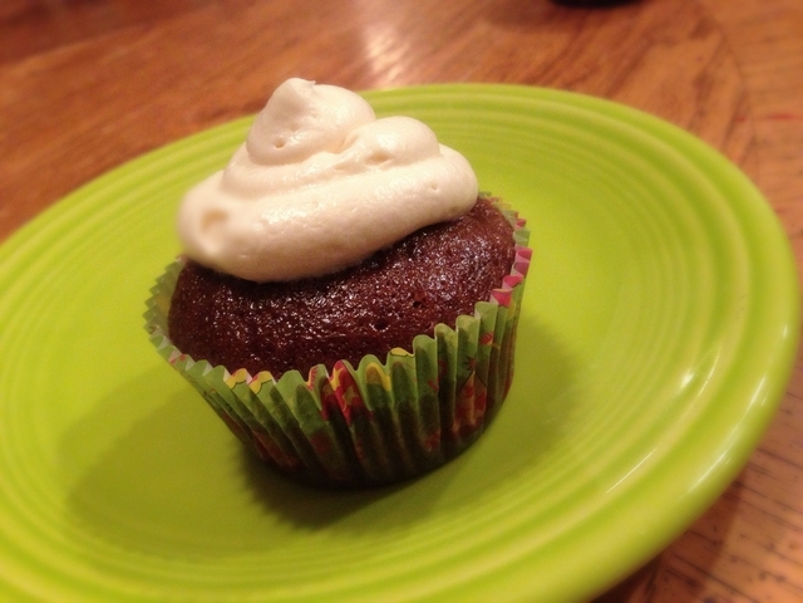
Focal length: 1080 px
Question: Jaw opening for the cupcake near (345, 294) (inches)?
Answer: 2.7

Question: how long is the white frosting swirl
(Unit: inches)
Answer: 2.0

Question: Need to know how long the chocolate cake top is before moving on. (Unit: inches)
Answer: 2.5

